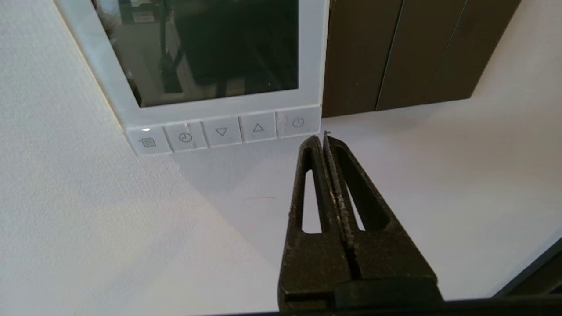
3D distance between the power button at column 297, row 122 and the spot at column 506, row 215 (centimeters): 26.6
pixel of the buttons: column 221, row 132
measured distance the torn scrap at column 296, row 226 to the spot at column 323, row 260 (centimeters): not visible
greater camera distance (the spot at column 48, row 277, the dark-brown square panel at column 394, row 53): spot at column 48, row 277
